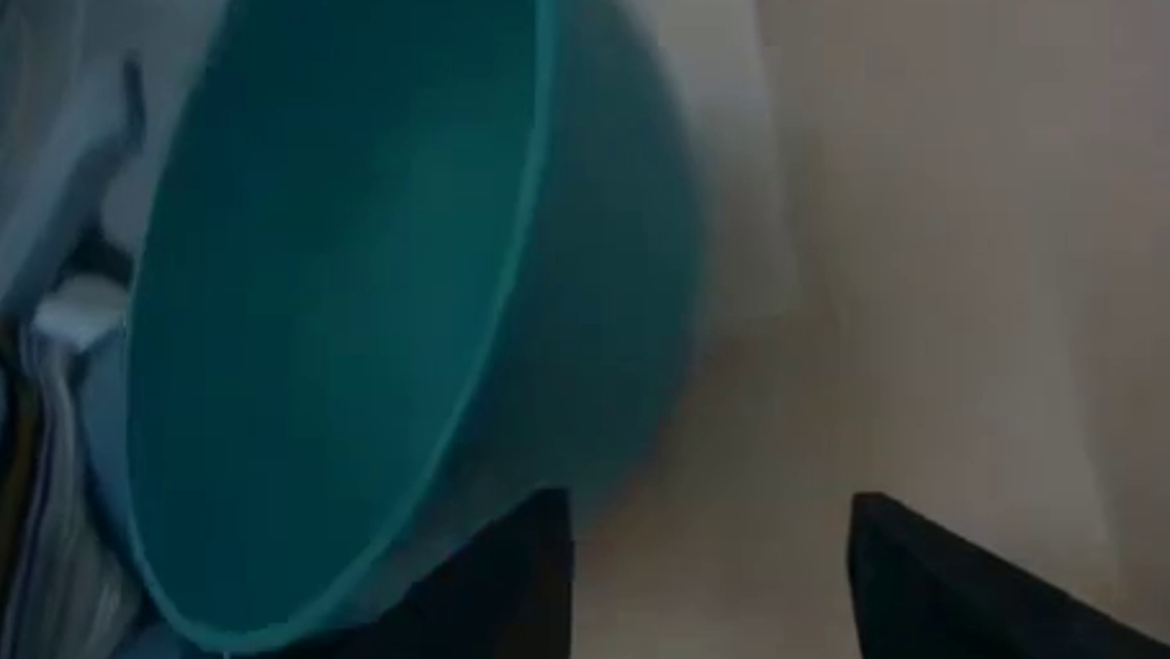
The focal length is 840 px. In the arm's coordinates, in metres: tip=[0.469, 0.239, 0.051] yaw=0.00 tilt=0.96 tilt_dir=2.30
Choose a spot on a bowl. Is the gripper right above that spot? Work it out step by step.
Bowl: at (387, 284)
Going straight down, the gripper lands at: (886, 557)
Offset right in the picture ≈ -0.113 m
Offset up in the picture ≈ 0.074 m
Picture right, in the arm's axes = (cos(yaw), sin(yaw)) = (cos(0.00), sin(0.00)) = (1.000, 0.000)
Picture up, in the arm's axes = (-sin(yaw), cos(yaw)) = (0.000, 1.000)
Move = offset right × picture right + offset up × picture up = -0.113 × (1.000, 0.000) + 0.074 × (0.000, 1.000) = (-0.113, 0.074) m
Target = tip + move = (0.469, 0.239) + (-0.113, 0.074) = (0.356, 0.313) m
Distance to move = √((-0.113)² + 0.074²) = 0.135 m
Lined up (within 0.02 m)? 0.135 ≥ 0.02, so no
